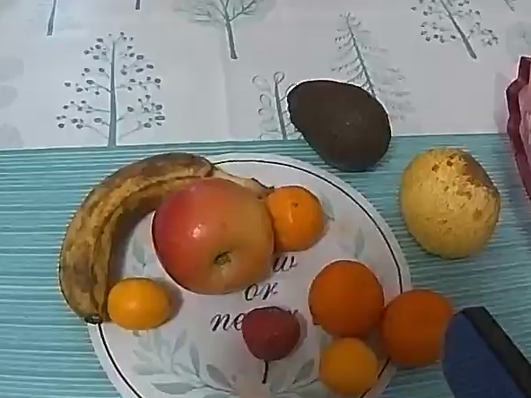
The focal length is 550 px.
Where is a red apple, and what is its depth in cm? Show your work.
Position in the image: (212, 234)
Edge pixels: (160, 262), (266, 212)
Span in pixels = √((266 − 160)² + (262 − 212)²) = 117 px
Real span ≈ 6.6 cm
Distance from the camera = focal length × real span / span in pixels = 550 × 6.6 / 117 = 31.0 cm
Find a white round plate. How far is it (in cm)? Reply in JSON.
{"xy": [187, 376], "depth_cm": 30.2}
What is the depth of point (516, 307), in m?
0.32
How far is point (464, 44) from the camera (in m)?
0.47
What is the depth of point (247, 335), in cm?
29.5
